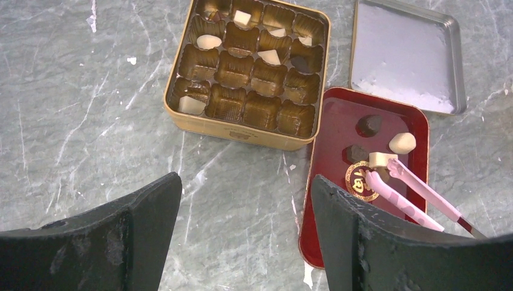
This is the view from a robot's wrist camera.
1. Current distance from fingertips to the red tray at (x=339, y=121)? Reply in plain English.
It's 26.4 cm.
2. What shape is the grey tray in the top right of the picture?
It is rectangular with rounded corners.
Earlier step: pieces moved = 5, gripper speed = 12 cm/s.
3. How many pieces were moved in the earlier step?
5 pieces
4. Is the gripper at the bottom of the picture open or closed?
The gripper is open.
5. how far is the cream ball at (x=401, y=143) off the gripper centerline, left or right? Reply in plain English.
My estimate is 21.0 cm to the right.
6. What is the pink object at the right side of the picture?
A pair of tongs
